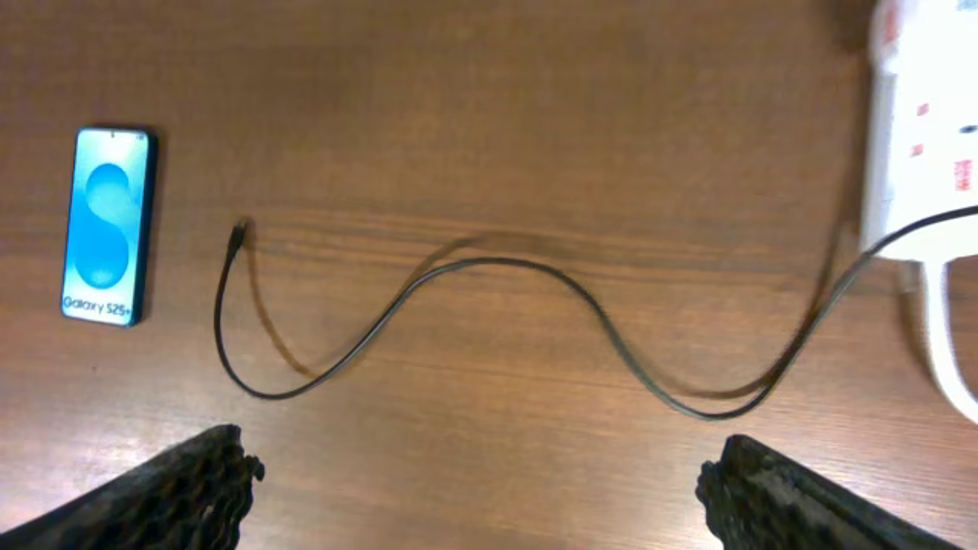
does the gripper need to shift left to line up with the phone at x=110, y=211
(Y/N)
Y.

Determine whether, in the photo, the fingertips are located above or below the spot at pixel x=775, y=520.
In the photo, the fingertips are above the spot at pixel x=775, y=520.

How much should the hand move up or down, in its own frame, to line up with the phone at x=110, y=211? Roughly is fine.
It's 5 cm down.

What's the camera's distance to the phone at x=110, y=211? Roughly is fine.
It's roughly 40 cm from the lens.

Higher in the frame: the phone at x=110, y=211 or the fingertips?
In the frame, the phone at x=110, y=211 appears higher than the fingertips.

